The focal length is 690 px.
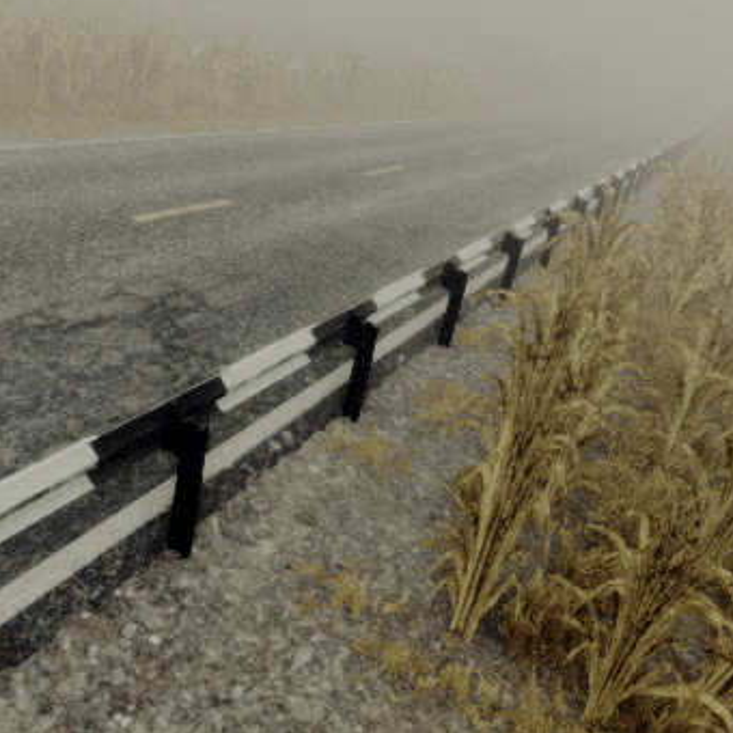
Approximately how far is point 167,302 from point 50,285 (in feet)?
3.43

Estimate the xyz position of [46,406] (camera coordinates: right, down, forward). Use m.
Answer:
(-2.21, 0.23, 4.92)

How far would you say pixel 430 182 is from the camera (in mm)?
13667

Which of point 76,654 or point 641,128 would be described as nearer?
point 76,654

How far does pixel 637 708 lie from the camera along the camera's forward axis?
12.6ft

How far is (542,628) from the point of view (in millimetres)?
4226

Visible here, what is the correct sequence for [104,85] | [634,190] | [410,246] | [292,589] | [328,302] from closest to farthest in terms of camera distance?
[292,589] < [328,302] < [410,246] < [104,85] < [634,190]

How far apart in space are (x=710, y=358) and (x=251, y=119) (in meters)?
13.9

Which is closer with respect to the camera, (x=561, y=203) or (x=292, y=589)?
(x=292, y=589)

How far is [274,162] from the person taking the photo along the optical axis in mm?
12461

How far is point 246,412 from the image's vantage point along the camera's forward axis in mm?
5442

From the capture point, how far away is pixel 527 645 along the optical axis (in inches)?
164

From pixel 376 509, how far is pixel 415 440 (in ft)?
3.24

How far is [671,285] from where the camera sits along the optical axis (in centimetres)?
821

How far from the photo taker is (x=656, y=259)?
9935 mm

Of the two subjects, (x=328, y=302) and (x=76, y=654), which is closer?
(x=76, y=654)

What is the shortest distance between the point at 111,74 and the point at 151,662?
14018 mm

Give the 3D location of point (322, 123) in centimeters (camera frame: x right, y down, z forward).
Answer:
(-121, -668, 1804)

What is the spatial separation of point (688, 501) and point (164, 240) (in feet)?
19.6

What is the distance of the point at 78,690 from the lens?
3.50 m

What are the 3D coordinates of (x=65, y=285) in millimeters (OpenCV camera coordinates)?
(-2800, -794, 6432)

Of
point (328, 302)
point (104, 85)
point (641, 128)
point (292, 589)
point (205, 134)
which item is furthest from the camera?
point (641, 128)
